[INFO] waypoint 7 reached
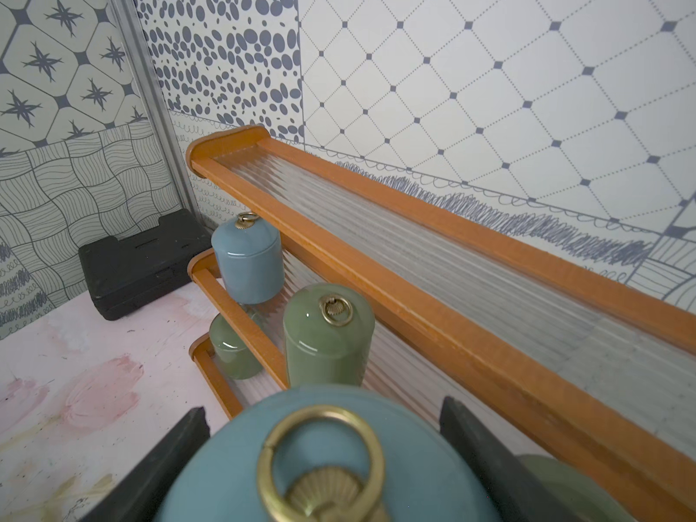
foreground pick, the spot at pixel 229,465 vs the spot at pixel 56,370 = spot at pixel 229,465
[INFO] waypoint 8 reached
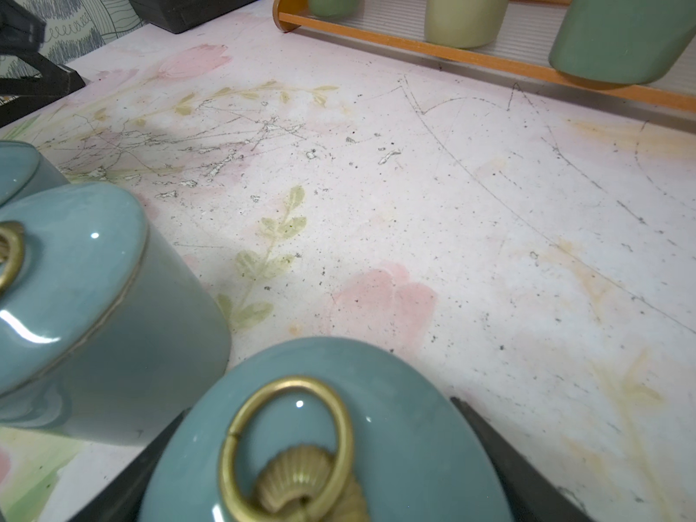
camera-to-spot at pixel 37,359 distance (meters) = 0.070
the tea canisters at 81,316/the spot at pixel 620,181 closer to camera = tea canisters at 81,316
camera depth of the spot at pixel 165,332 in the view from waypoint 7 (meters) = 0.489
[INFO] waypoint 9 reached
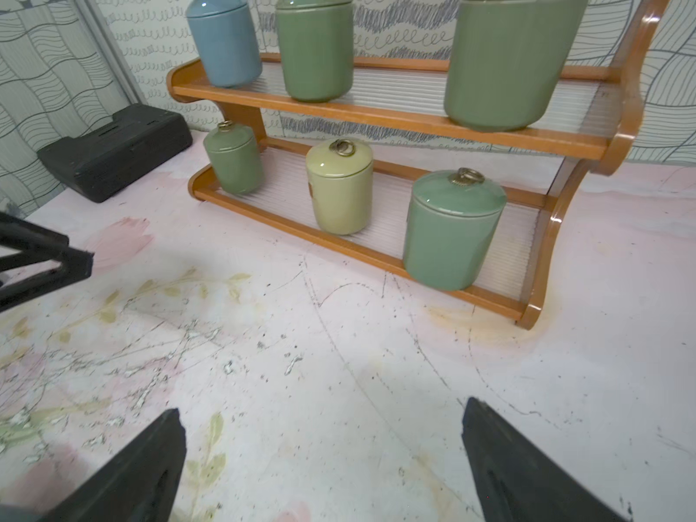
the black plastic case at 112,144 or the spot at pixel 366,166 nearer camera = spot at pixel 366,166
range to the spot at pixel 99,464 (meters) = 0.239
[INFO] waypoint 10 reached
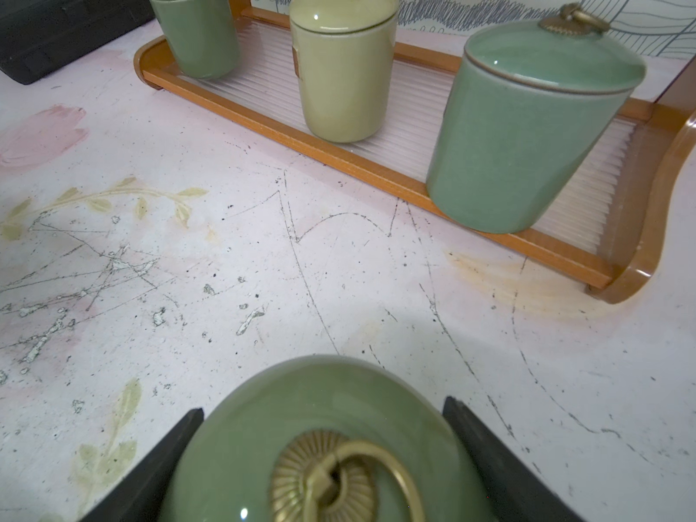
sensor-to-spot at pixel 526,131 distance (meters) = 0.147
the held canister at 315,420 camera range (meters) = 0.068
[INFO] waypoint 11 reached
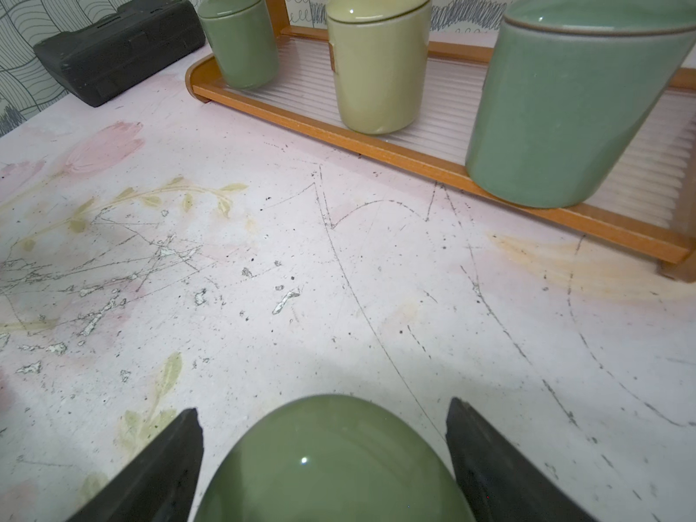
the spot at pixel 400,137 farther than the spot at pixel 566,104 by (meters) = 0.119
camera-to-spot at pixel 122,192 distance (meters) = 0.292
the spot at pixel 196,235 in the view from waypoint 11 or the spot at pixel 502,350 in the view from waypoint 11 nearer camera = spot at pixel 502,350 in the view from waypoint 11
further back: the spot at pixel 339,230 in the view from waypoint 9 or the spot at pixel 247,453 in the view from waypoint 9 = spot at pixel 339,230 in the view from waypoint 9
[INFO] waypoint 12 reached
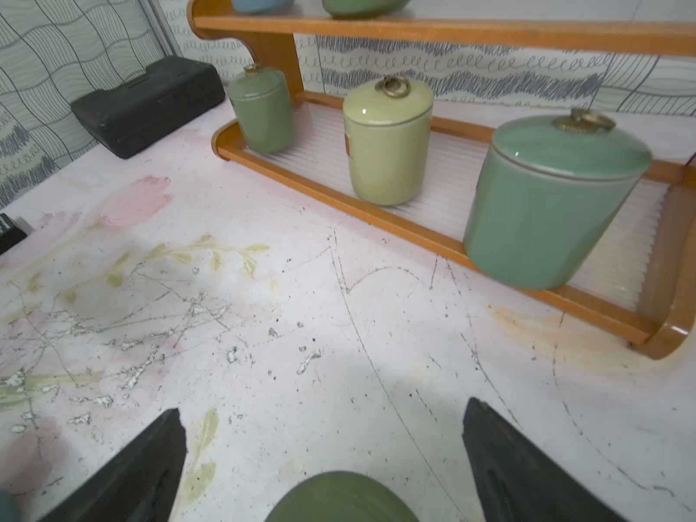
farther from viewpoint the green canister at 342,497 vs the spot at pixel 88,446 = spot at pixel 88,446
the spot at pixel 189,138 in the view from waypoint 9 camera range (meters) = 0.596
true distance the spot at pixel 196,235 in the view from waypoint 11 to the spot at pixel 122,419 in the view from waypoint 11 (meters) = 0.135
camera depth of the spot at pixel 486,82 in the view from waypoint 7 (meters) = 0.293
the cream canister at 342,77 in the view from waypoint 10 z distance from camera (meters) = 0.213
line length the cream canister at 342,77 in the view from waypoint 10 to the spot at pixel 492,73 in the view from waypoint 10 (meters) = 0.109
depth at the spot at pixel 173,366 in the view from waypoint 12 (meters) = 0.239
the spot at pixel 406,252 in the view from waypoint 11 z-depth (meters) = 0.212
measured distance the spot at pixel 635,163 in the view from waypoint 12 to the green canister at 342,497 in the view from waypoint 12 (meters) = 0.206
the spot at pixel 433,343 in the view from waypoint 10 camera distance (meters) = 0.189
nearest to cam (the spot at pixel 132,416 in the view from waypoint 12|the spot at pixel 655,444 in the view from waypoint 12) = spot at pixel 655,444 in the view from waypoint 12
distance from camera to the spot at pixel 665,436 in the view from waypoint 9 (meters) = 0.244
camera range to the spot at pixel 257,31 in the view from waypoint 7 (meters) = 0.390
